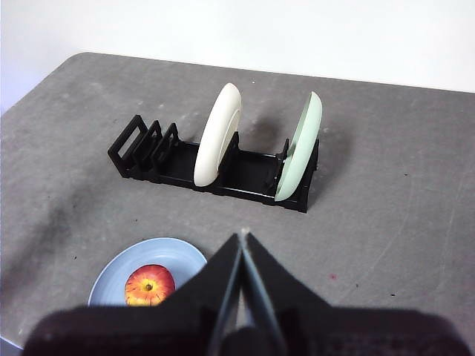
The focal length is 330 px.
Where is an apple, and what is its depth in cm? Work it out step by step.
Pixel: (151, 283)
Edges: (125, 286), (175, 284)
Span in the image = √((175 - 125)² + (286 - 284)²) = 50 px
Real span ≈ 7.3 cm
Distance = focal length · real span / span in the image = 330 · 7.3 / 50 = 48.2 cm
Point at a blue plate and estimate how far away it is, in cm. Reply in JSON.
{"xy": [182, 259], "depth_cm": 57.9}
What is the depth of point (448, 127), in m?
0.708
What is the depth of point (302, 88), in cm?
84.7
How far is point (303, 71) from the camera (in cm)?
87.9
